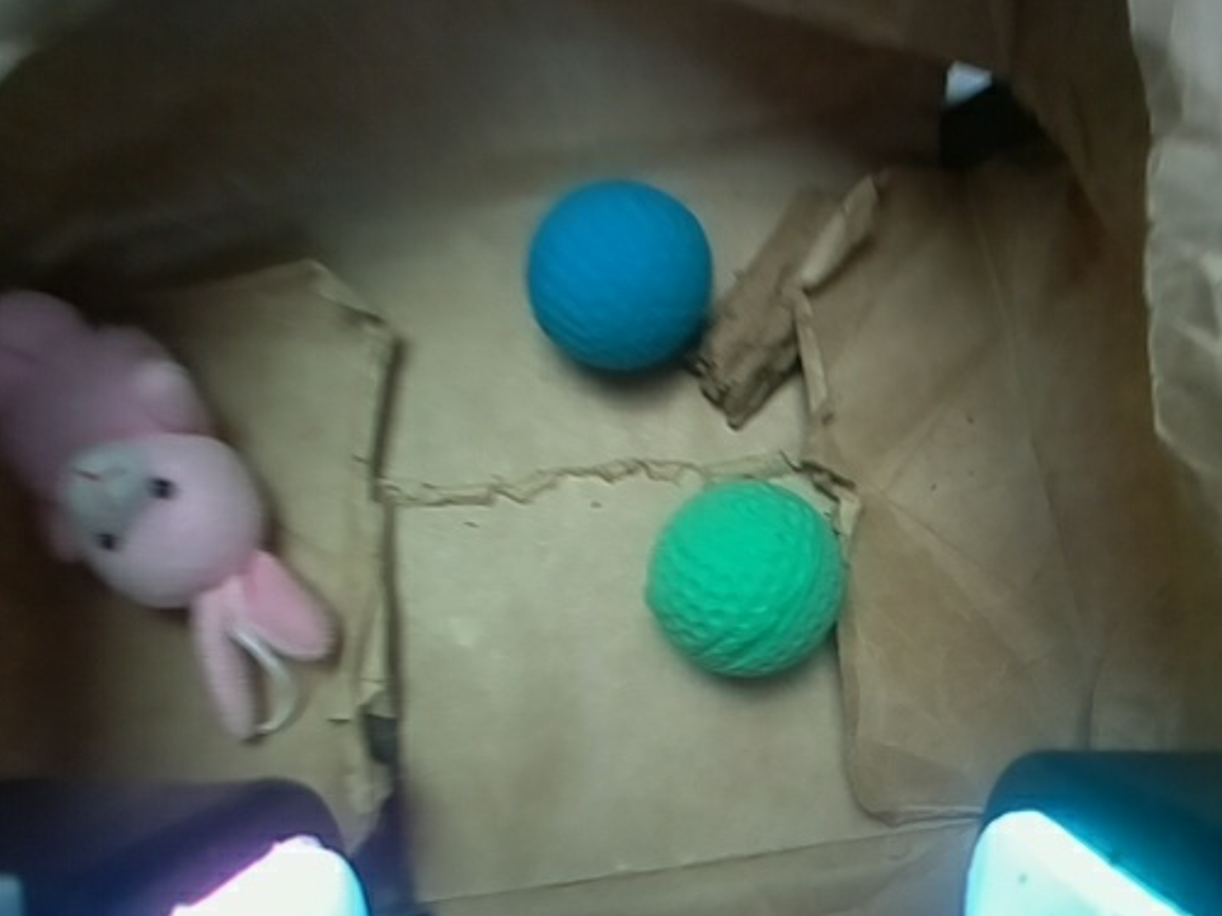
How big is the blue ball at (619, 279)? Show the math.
Physical size ≈ 3.8 cm
Endpoints: (619, 183), (619, 370)
Apparent size = 370 - 183 = 187 px
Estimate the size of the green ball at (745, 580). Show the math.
Physical size ≈ 3.9 cm
Endpoints: (688, 653), (808, 503)
Apparent size = sqrt((808 - 688)^2 + (653 - 503)^2) = 192 px
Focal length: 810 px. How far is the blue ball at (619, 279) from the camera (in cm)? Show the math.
Distance = focal length * physical size / apparent size = 810 * 3.8 / 187 = 16.5 cm
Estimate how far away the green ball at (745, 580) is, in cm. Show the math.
Distance = focal length * physical size / apparent size = 810 * 3.9 / 192 = 16.5 cm
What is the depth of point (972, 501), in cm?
19.0
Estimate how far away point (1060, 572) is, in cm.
18.6
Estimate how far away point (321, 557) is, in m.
0.188
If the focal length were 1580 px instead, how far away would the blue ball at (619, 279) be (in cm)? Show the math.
Distance = focal length * physical size / apparent size = 1580 * 3.8 / 187 = 32.1 cm
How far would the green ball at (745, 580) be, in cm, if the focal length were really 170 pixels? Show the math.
Distance = focal length * physical size / apparent size = 170 * 3.9 / 192 = 3.5 cm
